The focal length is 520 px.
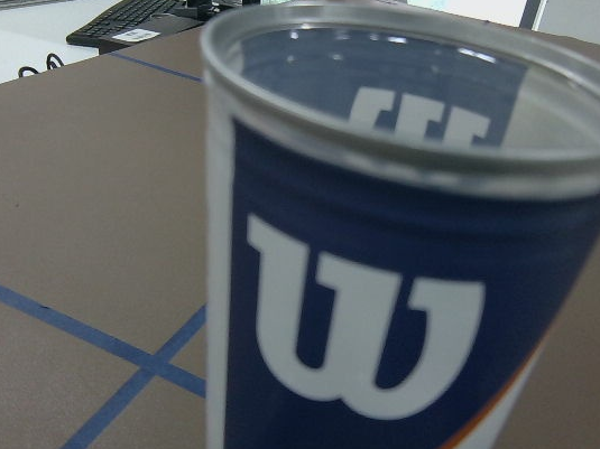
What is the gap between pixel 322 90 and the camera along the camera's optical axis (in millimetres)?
116

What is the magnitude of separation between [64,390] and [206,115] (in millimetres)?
372

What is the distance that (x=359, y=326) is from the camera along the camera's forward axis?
79 millimetres

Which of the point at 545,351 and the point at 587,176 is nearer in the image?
the point at 587,176

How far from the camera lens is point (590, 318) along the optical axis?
36.3 cm

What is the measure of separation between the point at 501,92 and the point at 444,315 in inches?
2.58

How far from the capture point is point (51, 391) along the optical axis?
27.3 cm

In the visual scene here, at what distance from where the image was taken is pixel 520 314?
92mm

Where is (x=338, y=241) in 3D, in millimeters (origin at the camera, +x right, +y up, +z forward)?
(5, -2, 74)

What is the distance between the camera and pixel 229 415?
0.111 m

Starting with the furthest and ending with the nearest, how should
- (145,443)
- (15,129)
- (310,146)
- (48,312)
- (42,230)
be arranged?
1. (15,129)
2. (42,230)
3. (48,312)
4. (145,443)
5. (310,146)

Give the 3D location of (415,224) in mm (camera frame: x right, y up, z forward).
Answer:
(16, 0, 71)

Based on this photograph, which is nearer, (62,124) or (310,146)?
(310,146)

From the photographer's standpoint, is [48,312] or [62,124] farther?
[62,124]

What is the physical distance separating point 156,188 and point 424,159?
405 mm

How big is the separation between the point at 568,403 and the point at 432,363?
26.7 centimetres

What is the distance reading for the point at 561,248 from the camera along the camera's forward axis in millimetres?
97

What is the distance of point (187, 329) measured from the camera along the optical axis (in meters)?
0.317

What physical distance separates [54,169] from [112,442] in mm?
281

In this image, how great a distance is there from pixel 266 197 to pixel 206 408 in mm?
208

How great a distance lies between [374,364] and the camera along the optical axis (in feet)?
0.269

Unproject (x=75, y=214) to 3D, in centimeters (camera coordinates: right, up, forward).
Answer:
(-17.1, 0.8, 40.4)

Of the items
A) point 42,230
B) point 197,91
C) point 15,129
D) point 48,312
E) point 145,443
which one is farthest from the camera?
point 197,91
